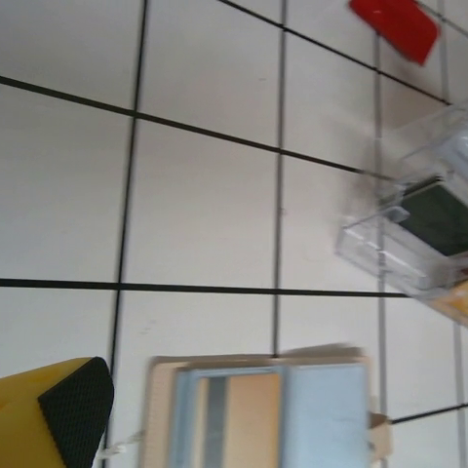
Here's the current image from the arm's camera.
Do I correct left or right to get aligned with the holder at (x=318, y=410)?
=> right
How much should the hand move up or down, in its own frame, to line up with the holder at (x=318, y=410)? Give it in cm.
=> 14.3 centimetres down
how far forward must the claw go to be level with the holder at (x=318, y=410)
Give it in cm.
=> 10.6 centimetres
